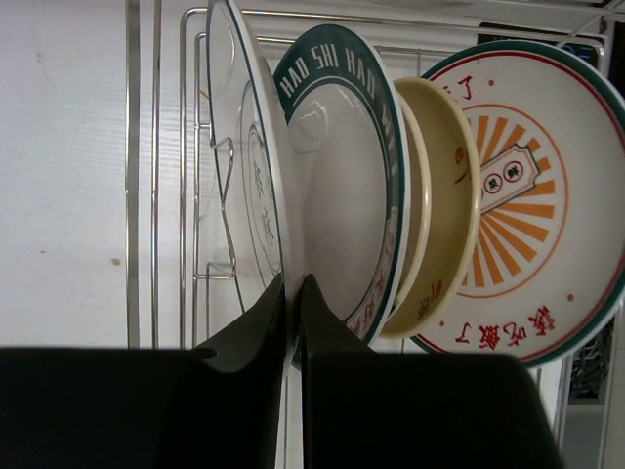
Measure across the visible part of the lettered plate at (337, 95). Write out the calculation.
Actual span ≈ 13.4 cm
Edge pixels: (326, 25), (378, 331)
Apparent span = sqrt((378 - 326)^2 + (331 - 25)^2) = 310 px
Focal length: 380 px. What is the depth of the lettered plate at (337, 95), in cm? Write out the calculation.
Depth = focal length * actual span / apparent span = 380 * 13.4 / 310 = 16.4 cm
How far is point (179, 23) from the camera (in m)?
0.28
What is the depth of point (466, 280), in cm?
23.4
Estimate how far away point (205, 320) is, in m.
0.31
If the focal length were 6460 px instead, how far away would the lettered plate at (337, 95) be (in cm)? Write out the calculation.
Depth = focal length * actual span / apparent span = 6460 * 13.4 / 310 = 279.2 cm
